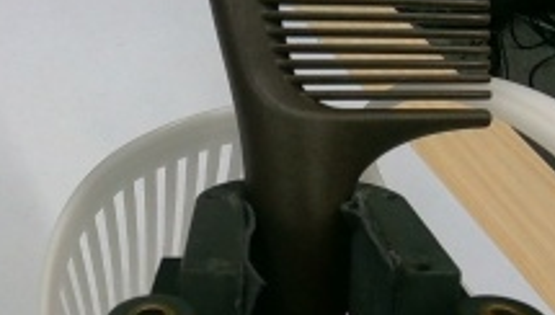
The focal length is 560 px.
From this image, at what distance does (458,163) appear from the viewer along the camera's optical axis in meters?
0.307

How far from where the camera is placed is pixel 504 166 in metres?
0.324

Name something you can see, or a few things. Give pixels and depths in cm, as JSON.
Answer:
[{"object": "dark brown comb", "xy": [311, 81], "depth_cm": 9.0}]

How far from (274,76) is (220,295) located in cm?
3.6

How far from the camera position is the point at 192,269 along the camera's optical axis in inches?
2.86

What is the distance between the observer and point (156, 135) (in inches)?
5.65

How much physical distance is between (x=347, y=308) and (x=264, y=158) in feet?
0.096

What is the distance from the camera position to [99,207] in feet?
0.406

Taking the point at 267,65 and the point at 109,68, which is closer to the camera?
the point at 267,65

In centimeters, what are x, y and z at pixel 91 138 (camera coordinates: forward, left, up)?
(25.5, 8.6, 0.9)

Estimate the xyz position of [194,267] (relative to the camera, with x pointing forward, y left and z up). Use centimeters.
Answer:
(7.3, 1.1, -1.5)

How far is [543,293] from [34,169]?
0.805 ft

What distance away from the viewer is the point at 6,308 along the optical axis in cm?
19.6

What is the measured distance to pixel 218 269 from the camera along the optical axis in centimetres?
7.3

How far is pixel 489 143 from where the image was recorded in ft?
1.093

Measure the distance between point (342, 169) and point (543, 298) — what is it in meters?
0.231

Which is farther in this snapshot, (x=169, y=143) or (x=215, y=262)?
(x=169, y=143)

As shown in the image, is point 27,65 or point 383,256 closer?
point 383,256
